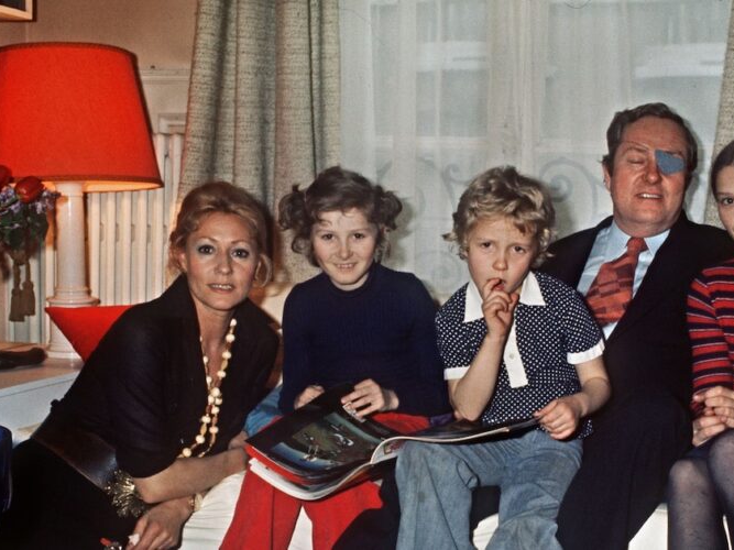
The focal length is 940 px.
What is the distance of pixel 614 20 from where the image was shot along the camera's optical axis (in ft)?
8.51

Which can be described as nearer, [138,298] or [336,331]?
[336,331]

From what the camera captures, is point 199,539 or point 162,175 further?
point 162,175

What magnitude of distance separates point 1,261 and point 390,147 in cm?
138

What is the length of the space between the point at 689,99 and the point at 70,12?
200 centimetres

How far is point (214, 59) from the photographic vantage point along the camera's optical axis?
2.87 m

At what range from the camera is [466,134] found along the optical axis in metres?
2.78

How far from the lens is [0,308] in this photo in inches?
127

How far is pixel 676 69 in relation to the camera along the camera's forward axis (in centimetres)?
257

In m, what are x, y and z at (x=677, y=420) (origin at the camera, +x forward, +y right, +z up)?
(1.70, 0.56, -0.26)

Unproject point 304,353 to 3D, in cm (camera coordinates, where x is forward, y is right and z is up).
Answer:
(212, -14, -18)

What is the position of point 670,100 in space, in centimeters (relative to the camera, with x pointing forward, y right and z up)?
(259, 83, 48)

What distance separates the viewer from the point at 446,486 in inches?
65.0

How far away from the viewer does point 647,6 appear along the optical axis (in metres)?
2.58

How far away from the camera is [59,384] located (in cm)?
246

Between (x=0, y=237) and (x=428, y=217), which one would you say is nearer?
(x=0, y=237)

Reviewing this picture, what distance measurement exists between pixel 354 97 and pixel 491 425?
59.1 inches

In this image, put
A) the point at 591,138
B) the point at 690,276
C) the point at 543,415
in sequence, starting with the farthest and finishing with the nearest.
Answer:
the point at 591,138 > the point at 690,276 > the point at 543,415

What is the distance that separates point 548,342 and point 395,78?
4.01 ft

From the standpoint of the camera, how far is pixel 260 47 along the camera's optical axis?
286 cm

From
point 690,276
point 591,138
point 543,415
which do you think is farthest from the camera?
point 591,138

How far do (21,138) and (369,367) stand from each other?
3.84 feet

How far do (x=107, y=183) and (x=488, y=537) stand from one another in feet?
5.40
